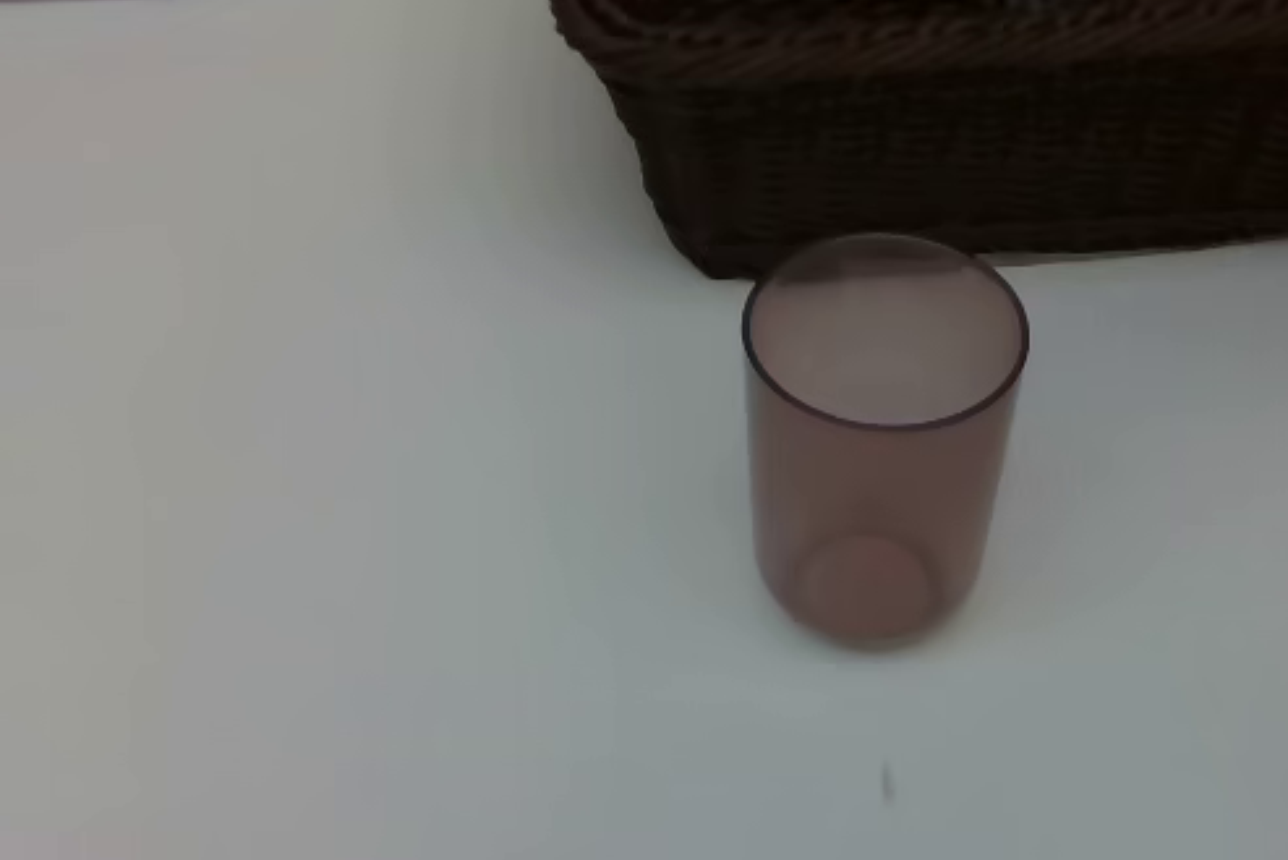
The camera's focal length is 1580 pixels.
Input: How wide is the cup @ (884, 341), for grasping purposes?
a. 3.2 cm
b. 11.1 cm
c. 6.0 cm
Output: c
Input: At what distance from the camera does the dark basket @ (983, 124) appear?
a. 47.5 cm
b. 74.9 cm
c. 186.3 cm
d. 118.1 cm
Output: a
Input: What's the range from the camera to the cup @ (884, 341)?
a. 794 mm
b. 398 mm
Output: b
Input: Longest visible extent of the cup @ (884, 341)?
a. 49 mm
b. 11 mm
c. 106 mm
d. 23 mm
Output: c
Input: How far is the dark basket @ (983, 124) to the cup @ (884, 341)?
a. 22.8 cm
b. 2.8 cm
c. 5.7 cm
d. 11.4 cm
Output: d
